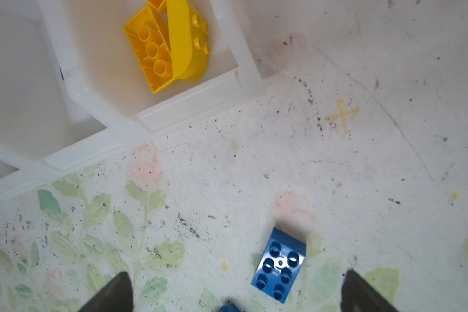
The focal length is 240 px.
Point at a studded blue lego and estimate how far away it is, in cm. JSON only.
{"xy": [283, 256], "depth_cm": 19.8}
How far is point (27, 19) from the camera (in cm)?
26.0
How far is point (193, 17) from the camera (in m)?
0.186
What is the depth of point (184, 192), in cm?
24.2
